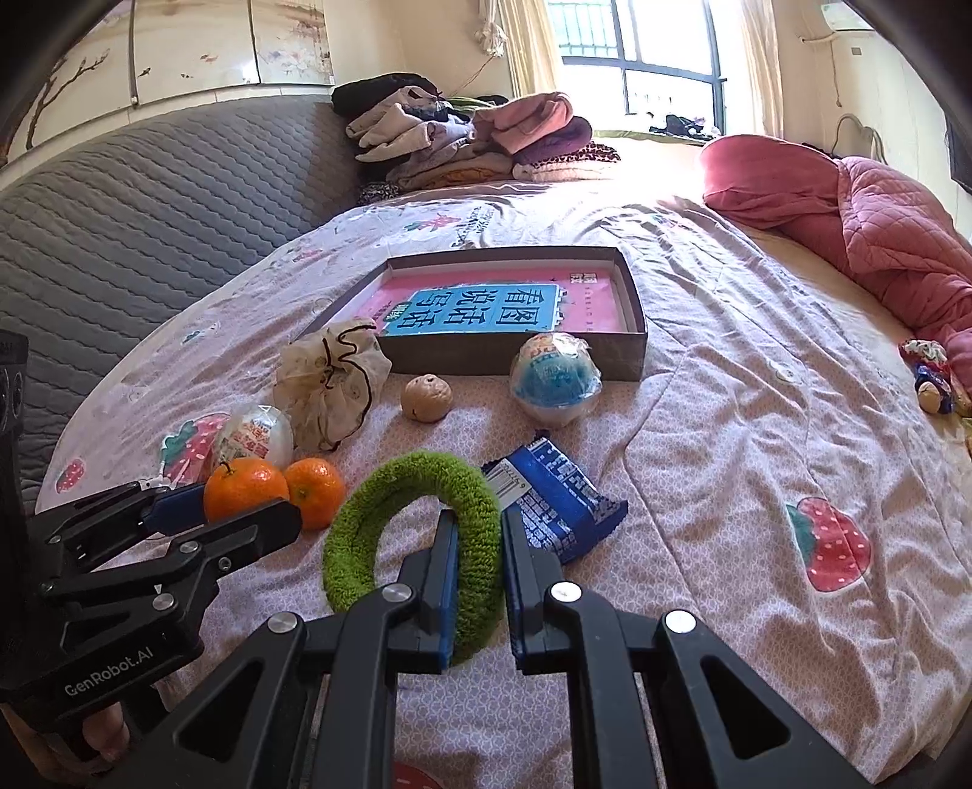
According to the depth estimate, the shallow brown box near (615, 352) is 24.2 centimetres from the camera.
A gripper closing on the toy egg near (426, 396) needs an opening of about 3.3 centimetres.
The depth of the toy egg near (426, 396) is 22.4 centimetres.
